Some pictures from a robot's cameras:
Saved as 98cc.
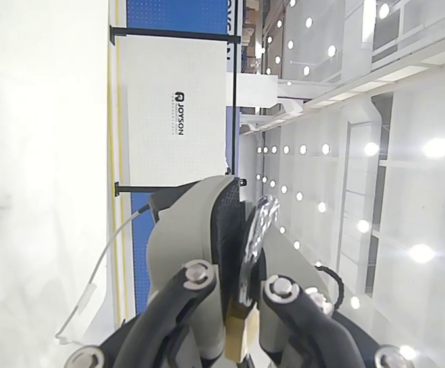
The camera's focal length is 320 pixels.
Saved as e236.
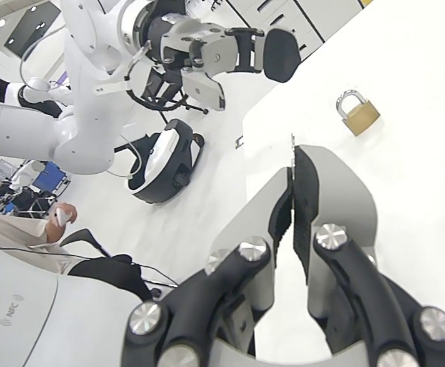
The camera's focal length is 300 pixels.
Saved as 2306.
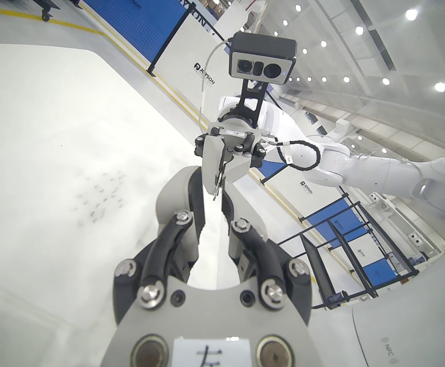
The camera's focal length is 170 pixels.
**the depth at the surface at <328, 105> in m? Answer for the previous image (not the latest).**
About 0.47 m

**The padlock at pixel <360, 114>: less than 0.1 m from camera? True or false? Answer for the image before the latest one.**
False

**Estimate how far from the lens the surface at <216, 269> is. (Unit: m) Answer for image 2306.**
About 0.35 m

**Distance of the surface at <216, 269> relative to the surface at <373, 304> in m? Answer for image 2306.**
About 0.32 m

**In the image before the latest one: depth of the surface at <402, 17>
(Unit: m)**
About 0.43 m

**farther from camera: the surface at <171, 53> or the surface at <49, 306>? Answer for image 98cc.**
The surface at <171, 53>

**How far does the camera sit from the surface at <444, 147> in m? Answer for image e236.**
About 0.27 m

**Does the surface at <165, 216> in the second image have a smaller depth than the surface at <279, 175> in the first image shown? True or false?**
True

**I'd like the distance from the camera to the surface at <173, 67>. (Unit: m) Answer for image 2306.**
About 2.52 m

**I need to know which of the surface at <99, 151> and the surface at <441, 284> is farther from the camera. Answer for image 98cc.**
The surface at <441, 284>

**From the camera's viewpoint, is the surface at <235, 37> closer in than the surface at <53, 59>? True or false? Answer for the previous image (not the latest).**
True

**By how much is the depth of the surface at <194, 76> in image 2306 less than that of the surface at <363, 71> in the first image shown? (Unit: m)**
5.46 m

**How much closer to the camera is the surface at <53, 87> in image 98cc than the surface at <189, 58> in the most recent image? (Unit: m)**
2.06 m

